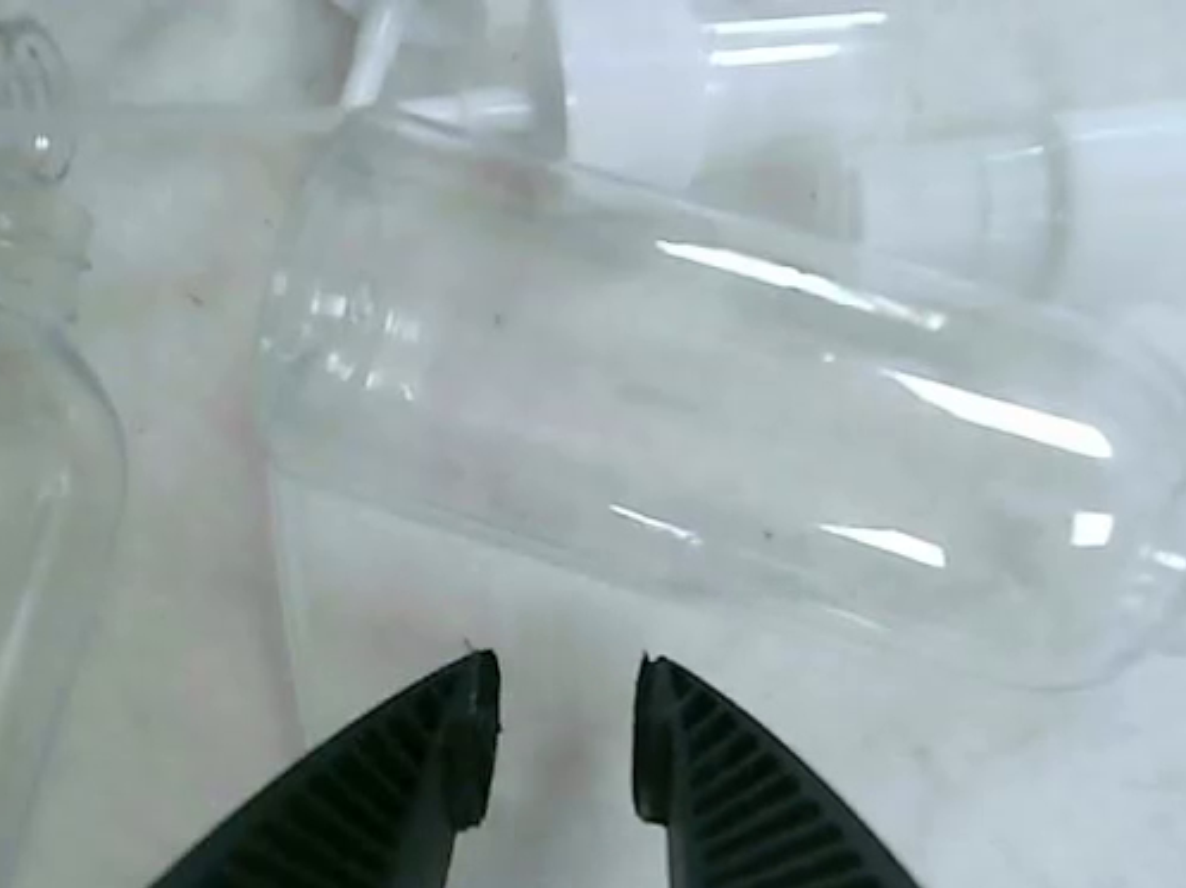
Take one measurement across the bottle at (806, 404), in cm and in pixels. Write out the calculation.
Real size ≈ 6.1 cm
Opposite edges: (746, 606), (852, 250)
Apparent size = √((852 - 746)² + (606 - 250)²) = 371 px
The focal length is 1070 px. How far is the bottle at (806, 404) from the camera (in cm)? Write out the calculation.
Depth = focal length · real size / apparent size = 1070 · 6.1 / 371 = 17.6 cm
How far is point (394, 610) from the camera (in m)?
0.18
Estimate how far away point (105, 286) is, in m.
0.18
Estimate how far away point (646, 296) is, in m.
0.18
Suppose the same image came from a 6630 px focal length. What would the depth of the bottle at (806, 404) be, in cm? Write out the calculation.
Depth = focal length · real size / apparent size = 6630 · 6.1 / 371 = 109.0 cm
